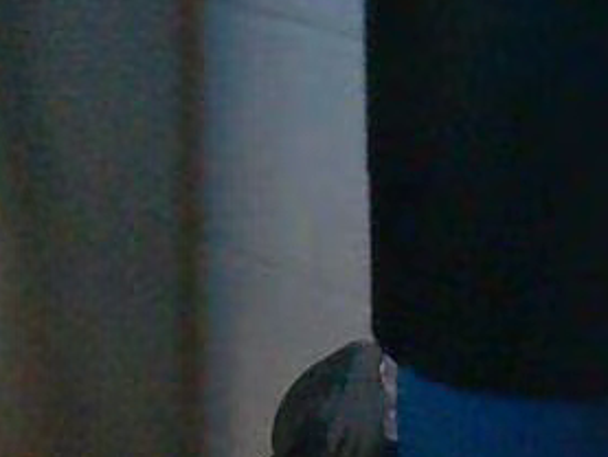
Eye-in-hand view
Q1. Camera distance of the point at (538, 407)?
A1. 6 cm.

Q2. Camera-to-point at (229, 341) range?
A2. 96 cm.

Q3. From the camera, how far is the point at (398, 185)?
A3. 6 cm.

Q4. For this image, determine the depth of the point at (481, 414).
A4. 6 cm.

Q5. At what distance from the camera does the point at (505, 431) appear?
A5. 6 cm.

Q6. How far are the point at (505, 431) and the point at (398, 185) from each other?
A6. 2 cm.

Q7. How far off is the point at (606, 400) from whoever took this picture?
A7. 6 cm.

